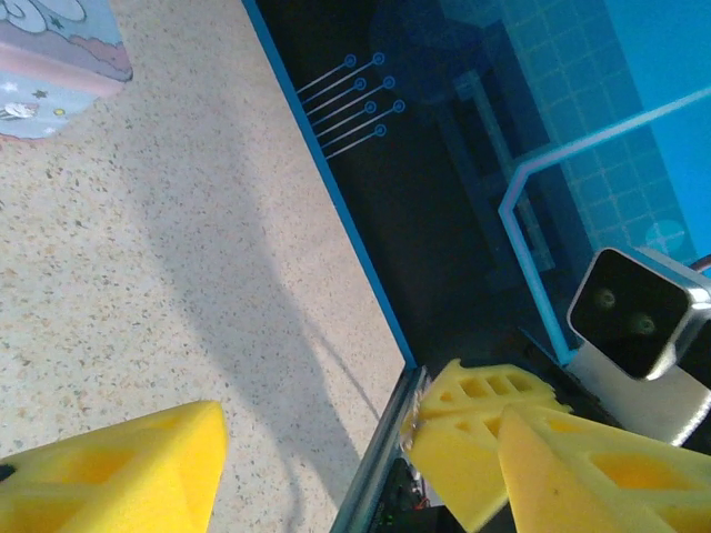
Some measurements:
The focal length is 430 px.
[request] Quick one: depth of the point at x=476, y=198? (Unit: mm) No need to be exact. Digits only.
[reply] 624
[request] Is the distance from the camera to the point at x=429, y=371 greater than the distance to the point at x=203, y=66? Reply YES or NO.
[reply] YES
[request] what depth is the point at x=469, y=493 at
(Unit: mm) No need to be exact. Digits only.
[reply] 140
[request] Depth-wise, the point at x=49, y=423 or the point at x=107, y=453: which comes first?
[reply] point at x=107, y=453
